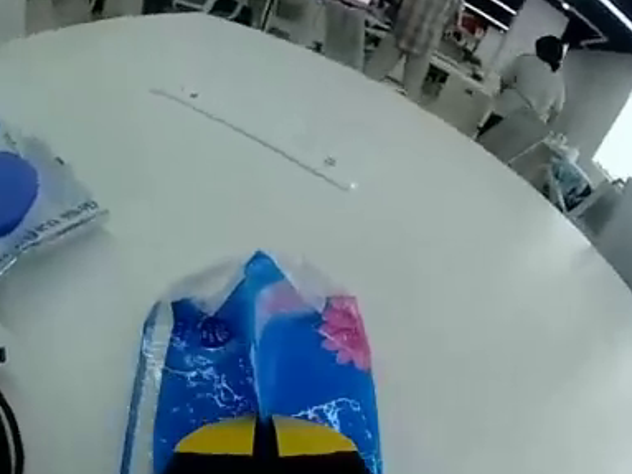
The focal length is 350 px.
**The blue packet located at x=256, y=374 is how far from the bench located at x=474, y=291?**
Around 29.0 centimetres.

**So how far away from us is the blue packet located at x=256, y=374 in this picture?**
Around 11.2 centimetres.

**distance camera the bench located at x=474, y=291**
Around 33.4 centimetres.

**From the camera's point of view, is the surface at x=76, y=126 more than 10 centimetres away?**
Yes.

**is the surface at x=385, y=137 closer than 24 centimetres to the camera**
No.

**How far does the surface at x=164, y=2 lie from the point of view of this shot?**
Around 268.7 centimetres.

